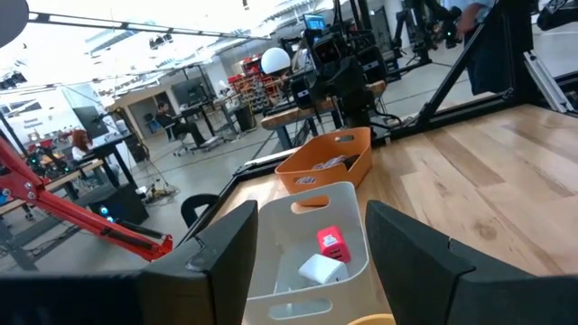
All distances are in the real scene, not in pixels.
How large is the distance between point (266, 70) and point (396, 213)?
200.5 cm

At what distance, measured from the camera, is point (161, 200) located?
3.886 meters

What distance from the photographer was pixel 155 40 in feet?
14.542

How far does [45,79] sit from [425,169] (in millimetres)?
4479

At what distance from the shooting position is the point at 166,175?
4522 millimetres

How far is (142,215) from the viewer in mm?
3487

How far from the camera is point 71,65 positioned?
3.723 metres

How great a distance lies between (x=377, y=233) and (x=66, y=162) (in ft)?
13.354

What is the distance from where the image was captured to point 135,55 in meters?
4.403

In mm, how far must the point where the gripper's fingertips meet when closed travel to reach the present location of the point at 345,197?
310

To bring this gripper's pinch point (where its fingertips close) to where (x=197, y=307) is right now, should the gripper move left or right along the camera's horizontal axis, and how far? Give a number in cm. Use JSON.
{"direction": "left", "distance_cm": 2.8}

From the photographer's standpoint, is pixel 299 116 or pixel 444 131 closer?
pixel 444 131

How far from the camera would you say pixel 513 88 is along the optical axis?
0.644 m

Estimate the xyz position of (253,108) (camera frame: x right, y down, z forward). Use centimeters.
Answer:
(-64.0, -95.8, 498.3)

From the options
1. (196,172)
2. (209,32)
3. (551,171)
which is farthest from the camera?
(209,32)

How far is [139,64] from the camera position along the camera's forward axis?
445.3cm

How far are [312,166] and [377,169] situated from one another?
142 mm

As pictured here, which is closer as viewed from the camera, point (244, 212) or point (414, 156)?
point (244, 212)

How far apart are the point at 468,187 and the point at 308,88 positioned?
1.098 ft

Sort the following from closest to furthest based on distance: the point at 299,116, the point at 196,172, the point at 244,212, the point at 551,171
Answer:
the point at 244,212
the point at 551,171
the point at 299,116
the point at 196,172

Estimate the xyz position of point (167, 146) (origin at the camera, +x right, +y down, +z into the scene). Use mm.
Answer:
(-2074, -309, 4903)

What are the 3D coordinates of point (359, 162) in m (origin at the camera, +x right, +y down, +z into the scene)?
(0.132, -0.004, 0.559)

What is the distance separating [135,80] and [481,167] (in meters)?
4.992

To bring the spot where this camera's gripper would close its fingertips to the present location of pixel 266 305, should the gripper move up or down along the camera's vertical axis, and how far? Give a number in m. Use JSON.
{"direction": "down", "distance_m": 0.104}

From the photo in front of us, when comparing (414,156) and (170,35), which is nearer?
(414,156)

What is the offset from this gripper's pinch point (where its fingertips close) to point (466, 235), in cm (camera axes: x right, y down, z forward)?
(20.3, 6.6, 24.2)

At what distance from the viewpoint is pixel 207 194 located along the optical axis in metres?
0.710
